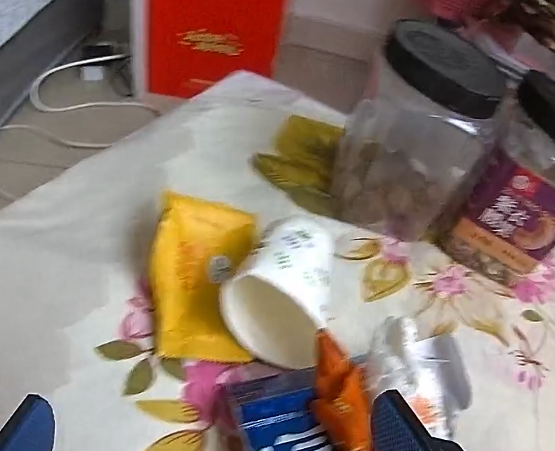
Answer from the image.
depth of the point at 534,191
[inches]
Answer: Somewhere near 11.2 in.
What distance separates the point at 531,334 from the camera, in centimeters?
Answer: Looks like 32.6 cm.
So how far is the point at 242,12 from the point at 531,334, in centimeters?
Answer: roughly 69.3 cm
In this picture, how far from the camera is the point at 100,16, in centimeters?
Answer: The camera is 99.0 cm from the point at 100,16.
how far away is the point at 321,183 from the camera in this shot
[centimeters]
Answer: Roughly 38.1 cm.
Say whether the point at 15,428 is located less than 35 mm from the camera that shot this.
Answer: No
